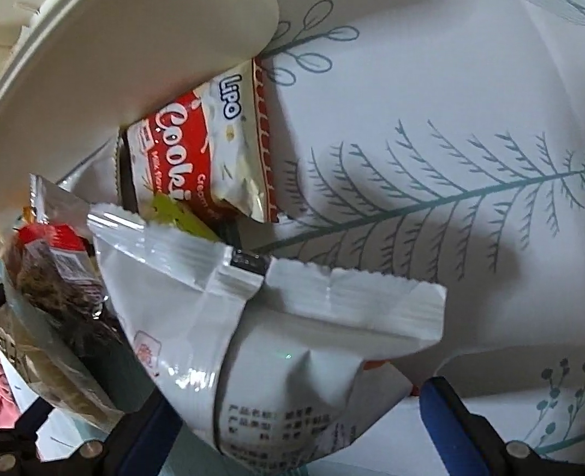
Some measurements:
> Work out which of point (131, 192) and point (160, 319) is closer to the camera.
Point (160, 319)
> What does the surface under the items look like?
It is a pale surface with a printed pattern of leafy branches.
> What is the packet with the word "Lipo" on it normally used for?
Holding a snack
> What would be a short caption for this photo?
Gripper over snack packets
